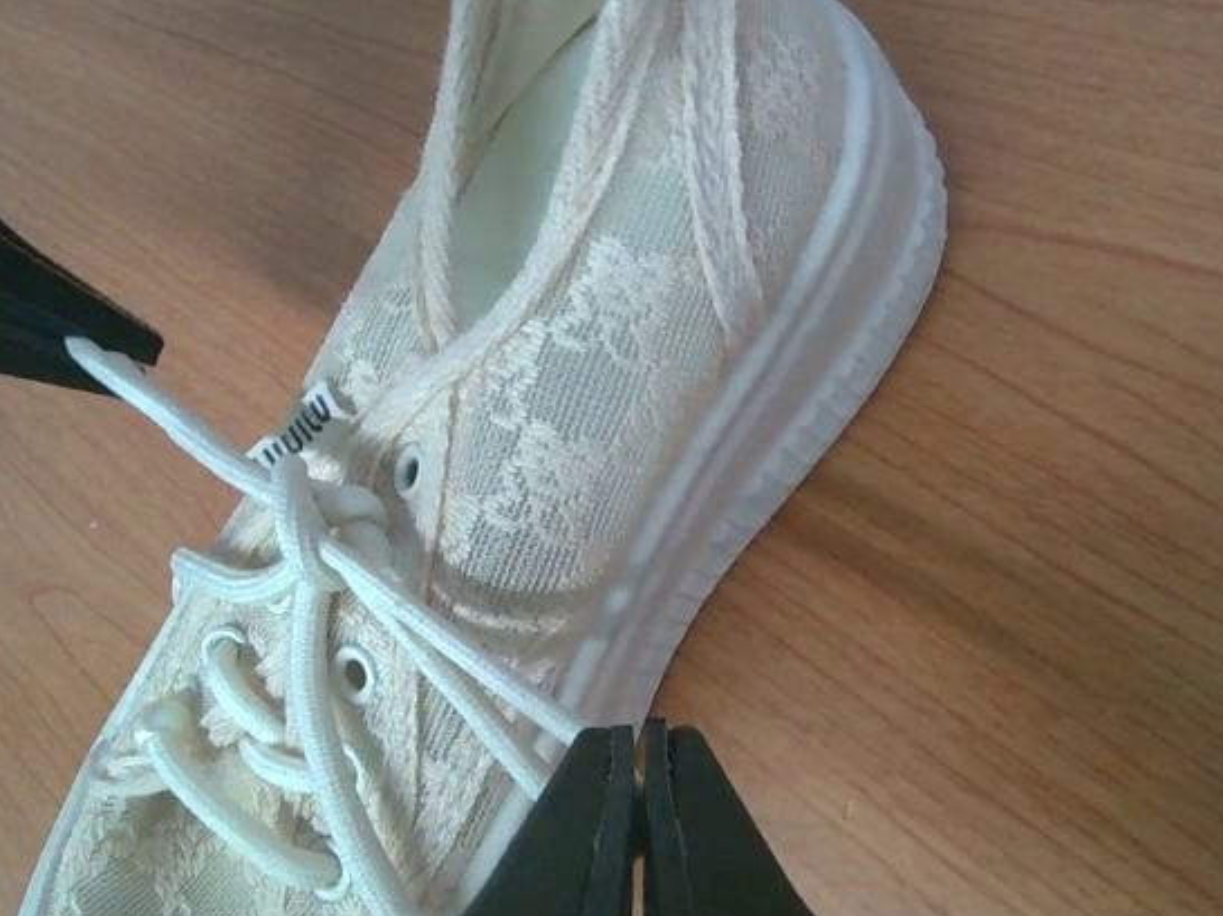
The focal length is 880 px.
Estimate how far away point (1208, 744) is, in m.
0.130
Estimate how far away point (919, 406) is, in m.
0.159
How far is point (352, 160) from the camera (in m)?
0.237
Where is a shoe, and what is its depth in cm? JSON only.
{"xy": [655, 260], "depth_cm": 11.8}
